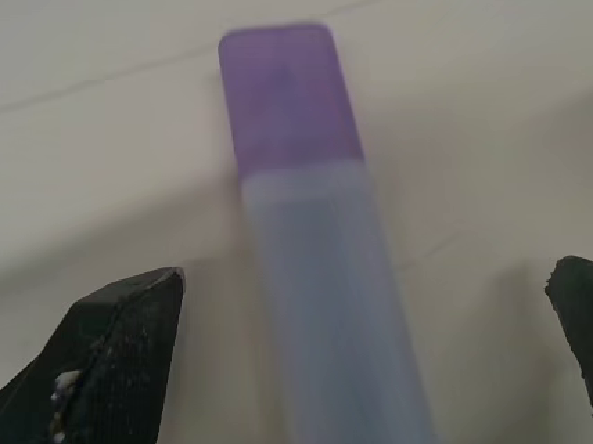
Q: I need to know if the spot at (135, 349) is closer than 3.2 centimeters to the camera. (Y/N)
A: N.
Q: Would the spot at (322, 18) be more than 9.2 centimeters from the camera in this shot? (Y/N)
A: Y.
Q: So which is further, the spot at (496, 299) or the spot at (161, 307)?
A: spot at (496, 299)
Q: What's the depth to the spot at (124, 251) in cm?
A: 11.4
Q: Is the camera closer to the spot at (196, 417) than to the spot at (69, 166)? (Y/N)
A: Y.
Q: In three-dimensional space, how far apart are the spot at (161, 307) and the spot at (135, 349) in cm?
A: 1.2
